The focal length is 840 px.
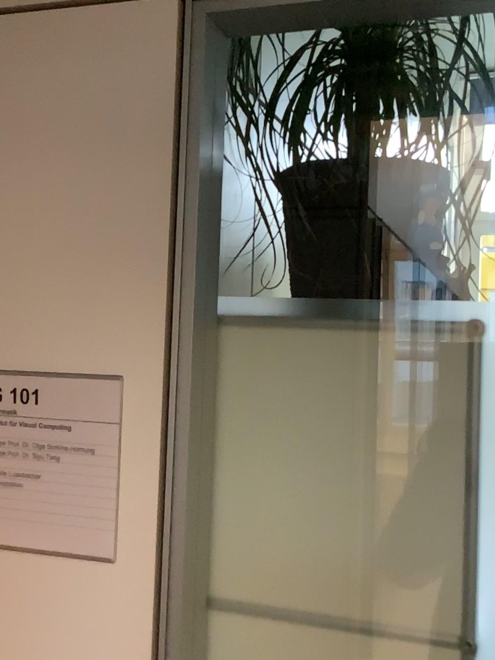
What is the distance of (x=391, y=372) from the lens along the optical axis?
0.99 meters

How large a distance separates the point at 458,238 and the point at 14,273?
588 mm

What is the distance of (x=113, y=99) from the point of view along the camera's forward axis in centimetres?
99

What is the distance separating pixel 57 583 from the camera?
1.00 meters

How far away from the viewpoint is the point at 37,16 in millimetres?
1027

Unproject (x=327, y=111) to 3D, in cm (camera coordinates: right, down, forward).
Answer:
(11, -31, 119)

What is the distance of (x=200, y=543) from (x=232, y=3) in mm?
641

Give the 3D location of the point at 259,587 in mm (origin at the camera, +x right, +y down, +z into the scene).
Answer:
(15, 312, 1037)

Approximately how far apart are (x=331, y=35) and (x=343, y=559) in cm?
73

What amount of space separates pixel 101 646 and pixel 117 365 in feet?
1.06

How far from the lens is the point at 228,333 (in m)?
1.06

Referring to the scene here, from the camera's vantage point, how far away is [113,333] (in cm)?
99

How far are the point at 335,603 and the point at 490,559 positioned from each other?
19 centimetres

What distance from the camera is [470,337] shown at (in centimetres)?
97

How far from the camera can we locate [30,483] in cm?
101

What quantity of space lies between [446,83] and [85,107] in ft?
1.88

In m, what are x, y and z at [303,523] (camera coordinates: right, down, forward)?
(0.07, 0.23, 1.03)

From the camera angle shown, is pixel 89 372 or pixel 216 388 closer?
pixel 89 372

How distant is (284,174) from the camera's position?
124 centimetres

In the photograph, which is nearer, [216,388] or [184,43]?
[184,43]
